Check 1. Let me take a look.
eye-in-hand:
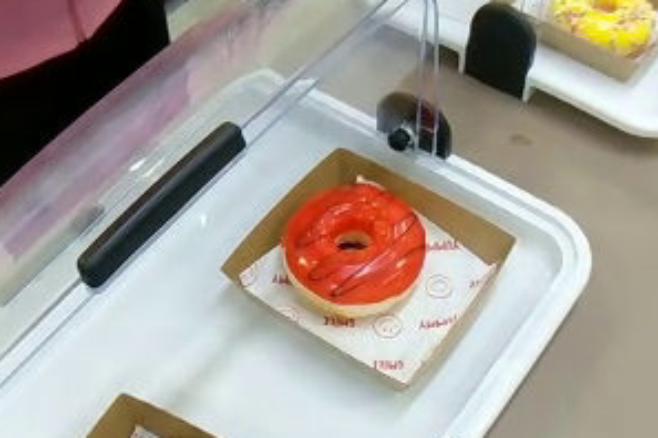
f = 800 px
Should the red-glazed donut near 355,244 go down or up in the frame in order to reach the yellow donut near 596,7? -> Up.
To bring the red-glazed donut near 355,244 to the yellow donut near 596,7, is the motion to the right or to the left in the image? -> Right.
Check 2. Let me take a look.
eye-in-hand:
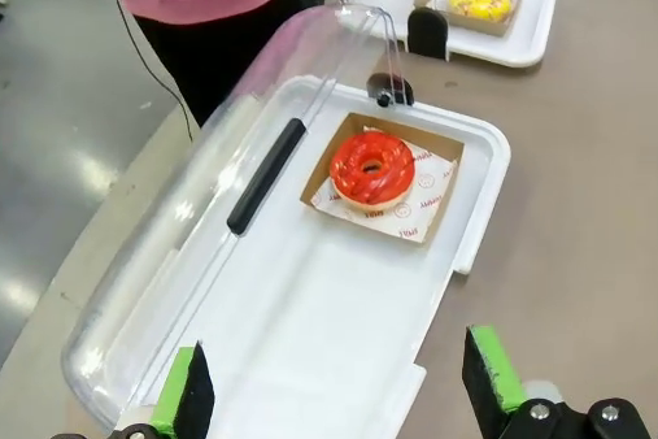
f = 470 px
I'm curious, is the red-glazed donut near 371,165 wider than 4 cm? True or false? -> True.
